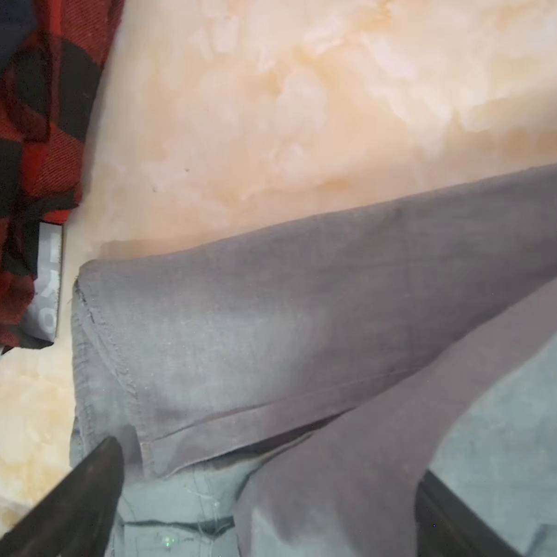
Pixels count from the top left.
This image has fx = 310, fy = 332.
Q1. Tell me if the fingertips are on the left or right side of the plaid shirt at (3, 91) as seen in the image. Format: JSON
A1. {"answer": "right"}

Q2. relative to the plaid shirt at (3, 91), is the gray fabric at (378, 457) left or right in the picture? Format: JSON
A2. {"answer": "right"}

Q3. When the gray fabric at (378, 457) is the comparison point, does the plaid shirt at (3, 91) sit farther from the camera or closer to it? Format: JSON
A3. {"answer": "farther"}

